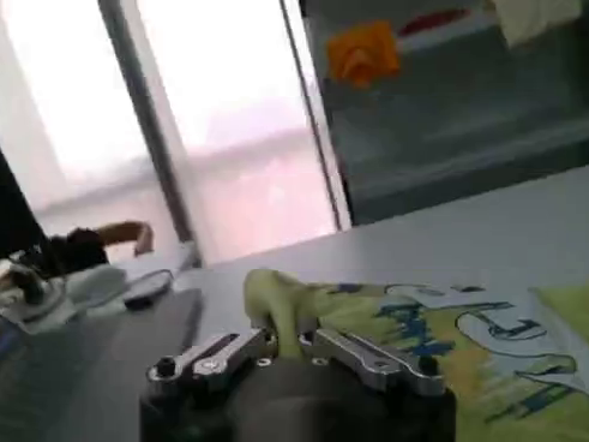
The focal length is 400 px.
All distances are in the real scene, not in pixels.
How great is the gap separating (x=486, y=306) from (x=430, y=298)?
0.05 meters

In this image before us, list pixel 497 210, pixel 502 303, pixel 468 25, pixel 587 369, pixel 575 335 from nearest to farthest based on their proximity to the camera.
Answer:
1. pixel 587 369
2. pixel 575 335
3. pixel 502 303
4. pixel 497 210
5. pixel 468 25

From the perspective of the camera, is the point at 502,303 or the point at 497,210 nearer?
the point at 502,303

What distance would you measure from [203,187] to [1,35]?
1116 millimetres

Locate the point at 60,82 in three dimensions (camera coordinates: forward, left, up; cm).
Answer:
(169.8, 105.6, 62.6)

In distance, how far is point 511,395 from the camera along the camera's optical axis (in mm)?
247

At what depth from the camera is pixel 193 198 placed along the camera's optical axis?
1808mm

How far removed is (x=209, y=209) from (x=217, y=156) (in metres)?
0.25

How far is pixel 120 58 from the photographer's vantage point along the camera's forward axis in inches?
64.31

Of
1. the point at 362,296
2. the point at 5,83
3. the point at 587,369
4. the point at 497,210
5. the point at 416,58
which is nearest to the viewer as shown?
the point at 587,369

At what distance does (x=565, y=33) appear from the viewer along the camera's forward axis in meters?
1.45

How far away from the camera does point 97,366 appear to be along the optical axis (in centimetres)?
38.7

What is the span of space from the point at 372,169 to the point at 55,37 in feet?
4.85

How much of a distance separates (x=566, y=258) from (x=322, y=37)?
127.9cm

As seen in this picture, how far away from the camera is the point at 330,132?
103.6 cm

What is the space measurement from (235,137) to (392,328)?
1492 mm

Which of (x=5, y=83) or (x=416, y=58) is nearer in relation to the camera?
(x=416, y=58)

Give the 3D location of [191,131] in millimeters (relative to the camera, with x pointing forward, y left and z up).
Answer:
(1725, 460, 396)

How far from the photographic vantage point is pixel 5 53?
5.462ft

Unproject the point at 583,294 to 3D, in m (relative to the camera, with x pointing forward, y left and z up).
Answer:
(0.326, -0.224, -0.058)

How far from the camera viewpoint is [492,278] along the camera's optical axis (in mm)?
390

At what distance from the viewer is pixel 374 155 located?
153.4 centimetres

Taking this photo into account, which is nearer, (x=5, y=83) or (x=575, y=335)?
(x=575, y=335)
